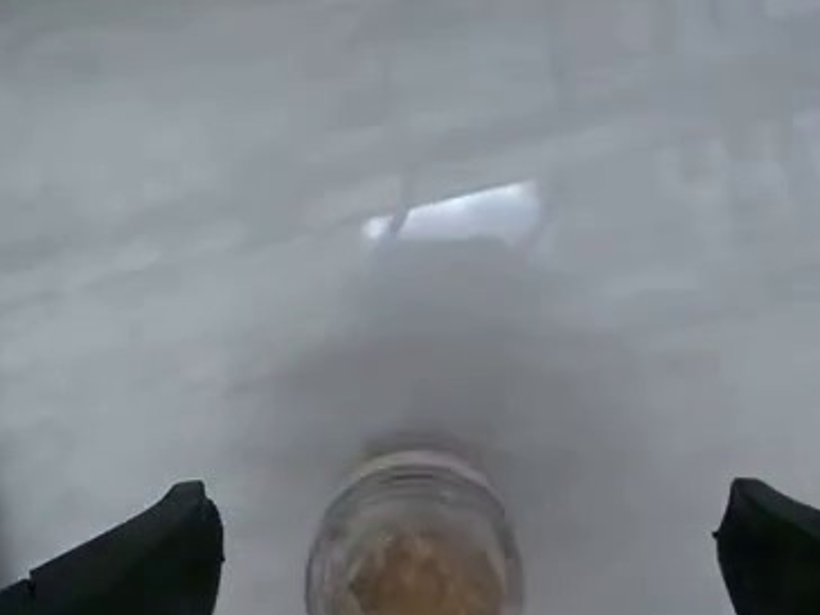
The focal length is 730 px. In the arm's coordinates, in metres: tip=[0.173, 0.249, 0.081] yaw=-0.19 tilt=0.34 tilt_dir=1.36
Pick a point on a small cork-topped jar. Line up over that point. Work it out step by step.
Small cork-topped jar: pixel (413, 568)
Going straight down, the gripper lands at: (459, 499)
Offset right in the picture ≈ -0.008 m
Offset up in the picture ≈ -0.011 m
Picture right, in the arm's axes = (cos(yaw), sin(yaw)) = (cos(-0.19), sin(-0.19)) = (0.982, -0.189)
Picture up, in the arm's axes = (-sin(yaw), cos(yaw)) = (0.189, 0.982)
Move = offset right × picture right + offset up × picture up = -0.008 × (0.982, -0.189) + (-0.011) × (0.189, 0.982) = (-0.010, -0.009) m
New position = tip + move = (0.173, 0.249) + (-0.010, -0.009) = (0.163, 0.240) m
Distance to move = √((-0.010)² + (-0.009)²) = 0.013 m
Lined up already (within 0.02 m)? 0.013 < 0.02, so yes
